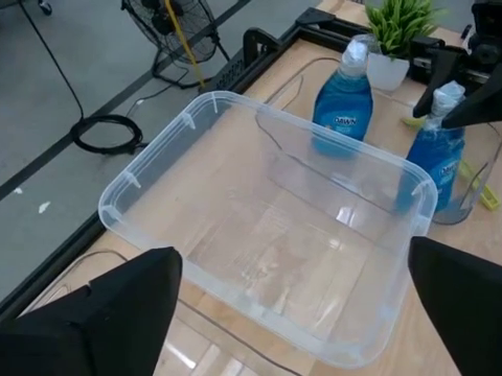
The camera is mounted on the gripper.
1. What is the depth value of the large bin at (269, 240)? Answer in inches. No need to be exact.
I'd estimate 17 in.
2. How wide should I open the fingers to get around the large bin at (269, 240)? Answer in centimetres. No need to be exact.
It measures about 26 cm.
